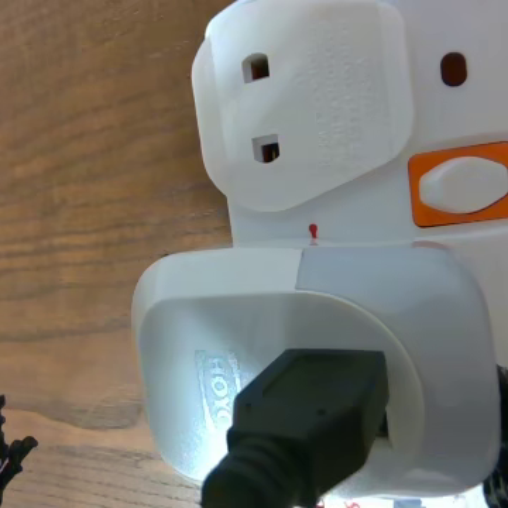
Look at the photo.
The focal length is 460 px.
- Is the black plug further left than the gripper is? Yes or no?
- No.
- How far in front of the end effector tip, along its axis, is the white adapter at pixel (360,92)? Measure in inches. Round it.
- Approx. 1 inch.
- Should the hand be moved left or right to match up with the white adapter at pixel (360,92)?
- Right.
